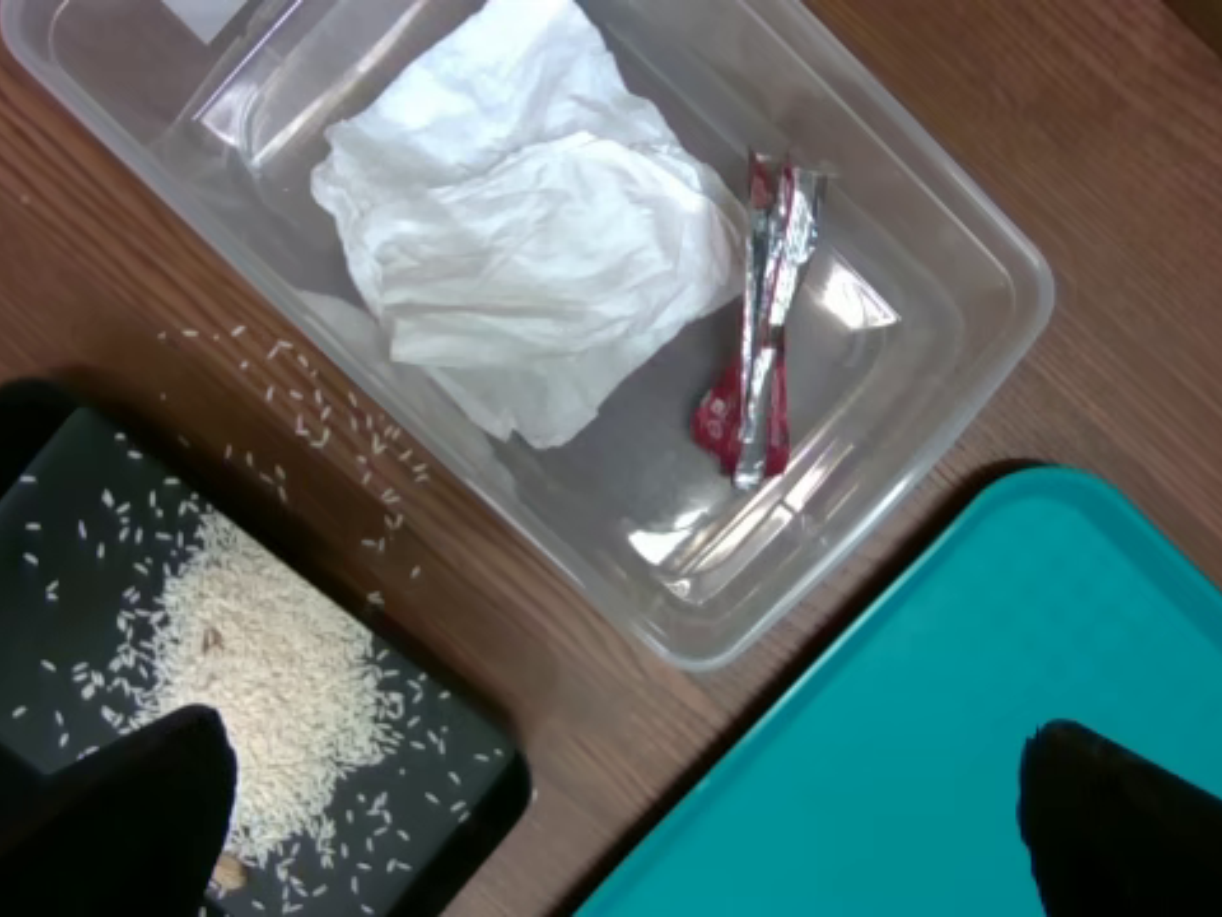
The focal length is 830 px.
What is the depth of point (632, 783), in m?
0.378
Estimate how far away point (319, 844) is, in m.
0.368
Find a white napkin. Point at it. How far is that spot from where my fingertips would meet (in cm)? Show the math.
Where the fingertips would meet: at (626, 755), depth ≈ 9.5 cm
White napkin: at (540, 230), depth ≈ 32.8 cm
Forward = object depth - fingertip depth = 32.8 - 9.5 = 23.3 cm
Right of the fingertips ≈ -3.6 cm
Down from the fingertips ≈ -12.6 cm
Distance = sqrt(forward^2 + right^2 + down^2) = sqrt(23.3^2 + (-3.6)^2 + (-12.6)^2) = 26.7 cm
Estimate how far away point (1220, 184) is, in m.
0.384
